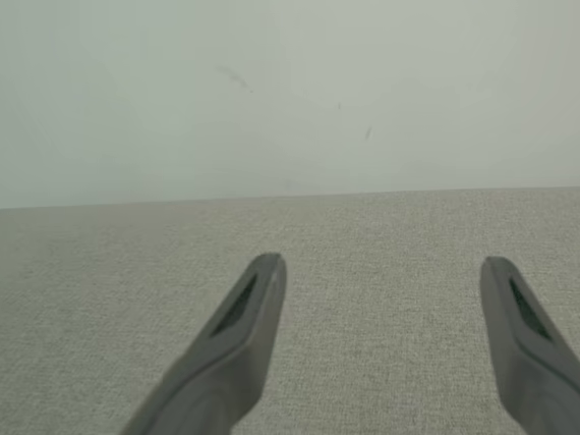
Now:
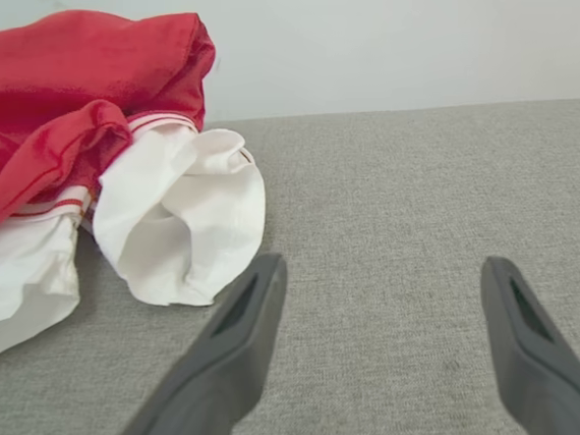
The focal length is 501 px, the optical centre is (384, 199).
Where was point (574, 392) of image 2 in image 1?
on the gripper
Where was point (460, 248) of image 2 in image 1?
out of view
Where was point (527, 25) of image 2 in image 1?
out of view
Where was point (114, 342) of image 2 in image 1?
out of view
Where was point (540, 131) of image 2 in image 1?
out of view
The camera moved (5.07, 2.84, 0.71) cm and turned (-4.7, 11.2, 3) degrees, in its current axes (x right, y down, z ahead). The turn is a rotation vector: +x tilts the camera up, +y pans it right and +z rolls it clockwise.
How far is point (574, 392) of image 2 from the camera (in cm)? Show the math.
Match in image 1: it moves with the camera, so can't triangulate
Depth by eye ≈ 7.3 cm
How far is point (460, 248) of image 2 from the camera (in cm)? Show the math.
Match in image 1: out of view, so can't triangulate
Depth by eye ≈ 25.2 cm
